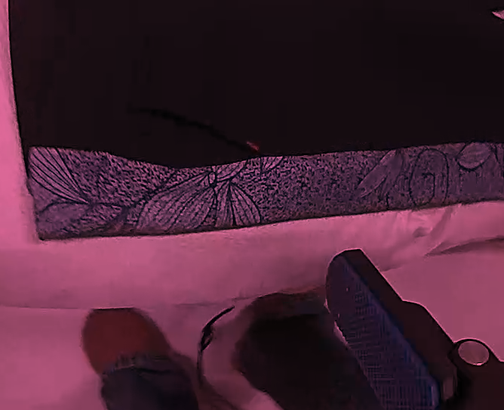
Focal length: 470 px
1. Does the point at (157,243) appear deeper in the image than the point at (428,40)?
no
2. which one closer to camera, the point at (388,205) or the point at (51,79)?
the point at (51,79)
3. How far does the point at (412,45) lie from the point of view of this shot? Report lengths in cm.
34.0 cm
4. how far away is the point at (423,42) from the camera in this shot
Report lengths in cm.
34.6 cm
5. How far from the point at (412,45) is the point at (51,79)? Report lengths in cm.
26.9 cm
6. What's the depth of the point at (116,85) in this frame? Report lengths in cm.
24.1 cm
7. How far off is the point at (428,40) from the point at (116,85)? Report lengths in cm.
25.7 cm
